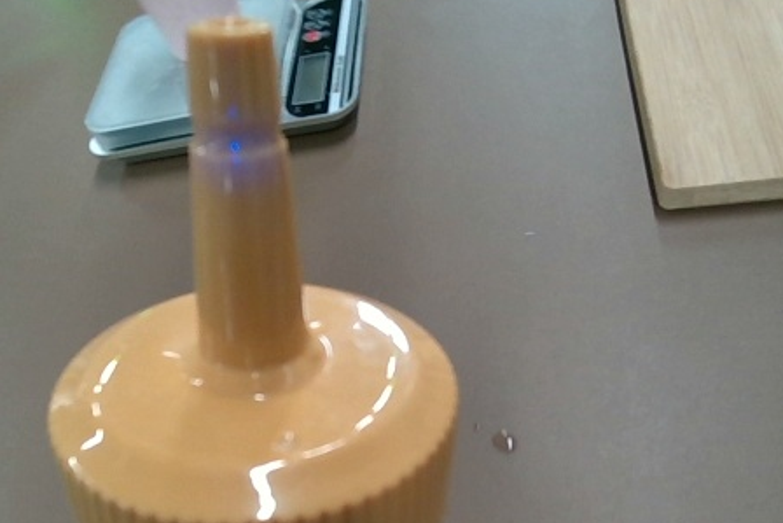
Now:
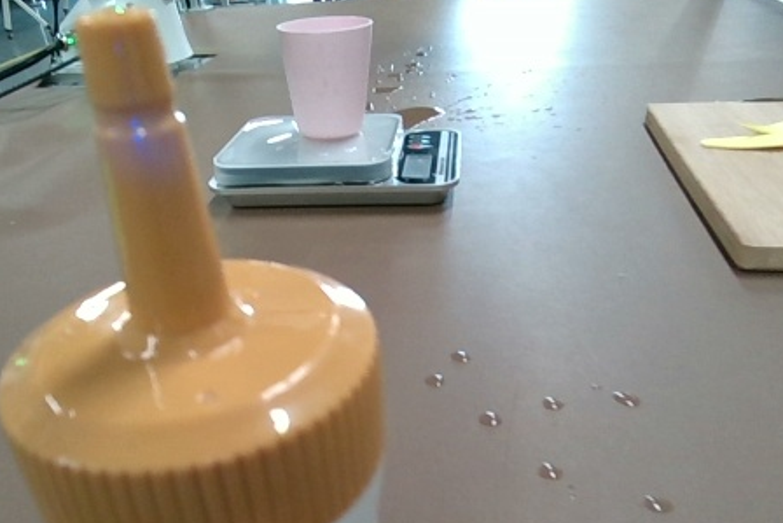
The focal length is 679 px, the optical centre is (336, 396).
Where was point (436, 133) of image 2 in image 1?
[336, 3]
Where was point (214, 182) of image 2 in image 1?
[96, 146]
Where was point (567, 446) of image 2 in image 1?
hidden
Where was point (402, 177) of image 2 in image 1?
[293, 105]
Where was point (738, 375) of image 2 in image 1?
[625, 392]
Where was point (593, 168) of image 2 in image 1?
[525, 27]
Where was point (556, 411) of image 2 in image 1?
hidden
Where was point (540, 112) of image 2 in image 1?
out of view
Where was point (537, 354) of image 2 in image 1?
hidden
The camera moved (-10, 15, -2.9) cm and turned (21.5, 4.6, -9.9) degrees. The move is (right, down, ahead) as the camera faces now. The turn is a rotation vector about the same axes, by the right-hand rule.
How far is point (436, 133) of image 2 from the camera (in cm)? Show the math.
Same point in image 1: (336, 3)
Lens distortion: small
Without the rotation = (336, 3) rotated by (-21.5, -4.6, 9.9) degrees = (323, 293)
Disparity in y = 293 - 133 = 160 px
Pixels from centre = 293 - 396 = -103 px
Depth = (focal length * move down - pixels from centre * move ahead) / disparity = (679 * 15 - (-103) * (-2.9)) / 160 = (10185 - 298.7) / 160 = 9886.3 / 160 = 61.8 cm
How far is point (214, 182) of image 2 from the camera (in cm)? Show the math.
Same point in image 1: (96, 146)
Lens distortion: small
Without the rotation = (96, 146) rotated by (-21.5, -4.6, 9.9) degrees = (76, 367)
Disparity in y = 367 - 182 = 185 px
Pixels from centre = 367 - 396 = -29 px
Depth = (focal length * move down - pixels from centre * move ahead) / disparity = (679 * 15 - (-29) * (-2.9)) / 185 = (10185 - 84.1) / 185 = 10100.9 / 185 = 54.6 cm
